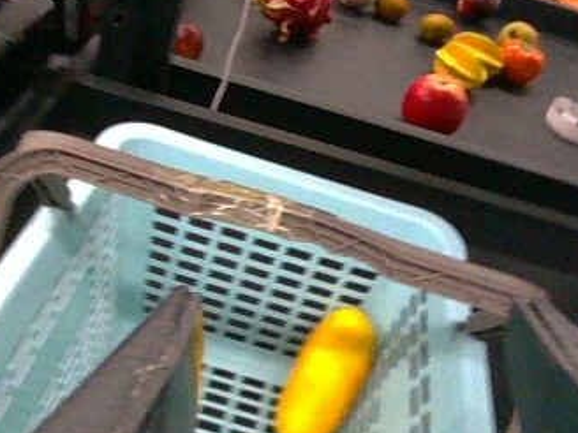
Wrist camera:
1. Tell me which of the spot at x=476, y=396 and the spot at x=348, y=4 sits nearer to the lens.
The spot at x=476, y=396, I think.
2. Next: the spot at x=453, y=51 or the spot at x=74, y=277, which is closer to the camera?
The nearer one is the spot at x=74, y=277.
3. Give the depth of the spot at x=370, y=432 relative to the camera. No need to be exact.
53 cm from the camera.
4. Say the depth of the spot at x=326, y=381. No need to be exact.
Maybe 56 cm.
5. Report the depth value at the spot at x=400, y=219. No need to be exact.
I'd estimate 56 cm.
